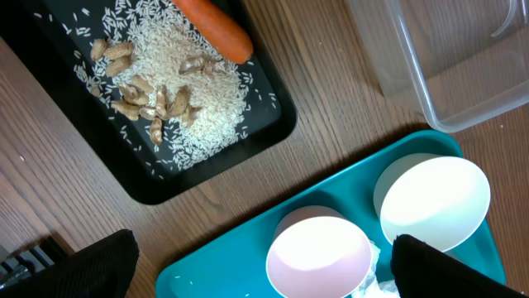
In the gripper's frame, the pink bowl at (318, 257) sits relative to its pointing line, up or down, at 20.8 cm down.
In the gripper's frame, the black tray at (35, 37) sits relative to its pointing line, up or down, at 5.7 cm up.
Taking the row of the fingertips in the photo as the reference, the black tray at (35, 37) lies above it.
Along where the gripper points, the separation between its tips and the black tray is 19.2 cm.
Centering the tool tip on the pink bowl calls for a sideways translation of 7.0 cm right.
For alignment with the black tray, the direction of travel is left.
